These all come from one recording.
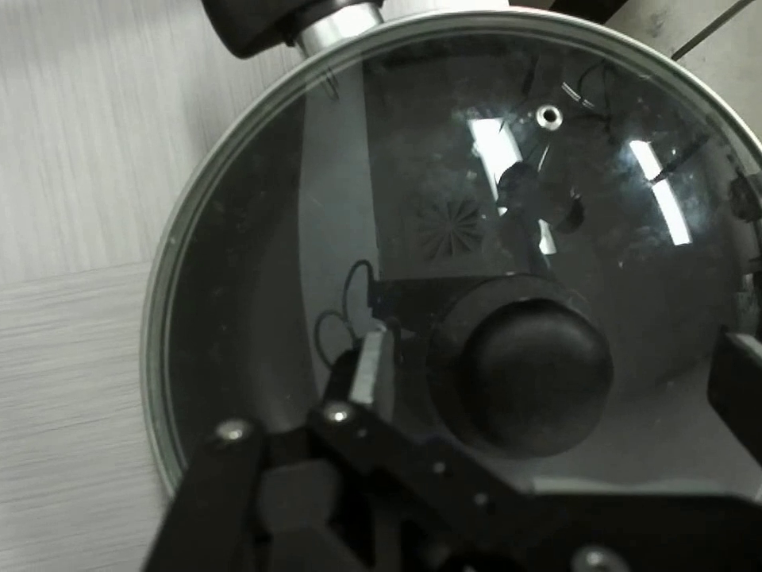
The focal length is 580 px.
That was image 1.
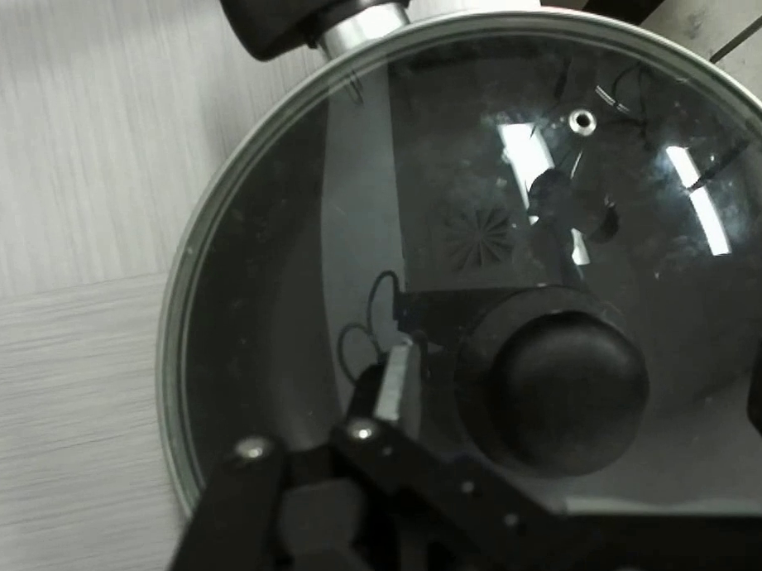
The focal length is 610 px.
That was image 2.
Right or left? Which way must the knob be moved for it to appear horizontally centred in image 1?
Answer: Left
